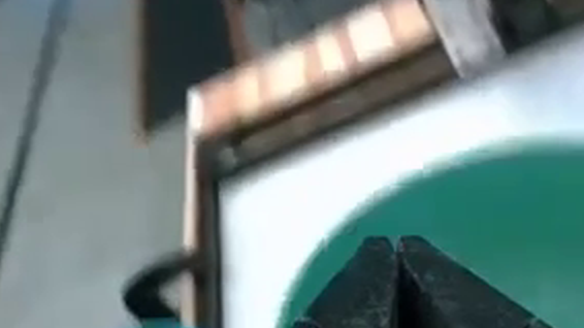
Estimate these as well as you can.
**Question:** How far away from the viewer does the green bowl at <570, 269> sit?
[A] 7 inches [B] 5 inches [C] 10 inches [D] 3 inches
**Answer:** C

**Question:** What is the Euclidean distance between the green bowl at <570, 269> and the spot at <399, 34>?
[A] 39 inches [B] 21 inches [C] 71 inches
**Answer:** B

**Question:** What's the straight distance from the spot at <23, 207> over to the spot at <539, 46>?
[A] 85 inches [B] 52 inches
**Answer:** A

